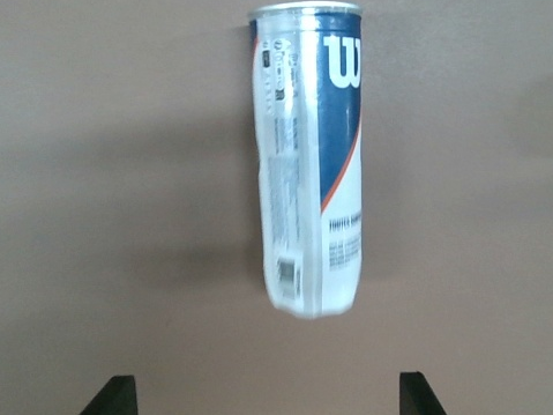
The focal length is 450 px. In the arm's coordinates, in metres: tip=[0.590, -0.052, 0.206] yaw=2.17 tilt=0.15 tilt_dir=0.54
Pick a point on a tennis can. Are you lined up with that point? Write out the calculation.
Tennis can: at (309, 160)
Where the gripper would land: (282, 245)
Gap right in the image ≈ 0.020 m
Gap up in the image ≈ 0.061 m
Image right, in the arm's axes = (cos(yaw), sin(yaw)) = (cos(2.17), sin(2.17)) = (-0.564, 0.826)
Image up, in the arm's axes = (-sin(yaw), cos(yaw)) = (-0.826, -0.564)
Move = gap right × image right + gap up × image up = 0.020 × (-0.564, 0.826) + 0.061 × (-0.826, -0.564) = (-0.062, -0.018) m
Goal = tip + move = (0.590, -0.052) + (-0.062, -0.018) = (0.528, -0.070) m
Length of the move = √((-0.062)² + (-0.018)²) = 0.065 m
Lined up (within 0.02 m)? 0.065 ≥ 0.02, so no
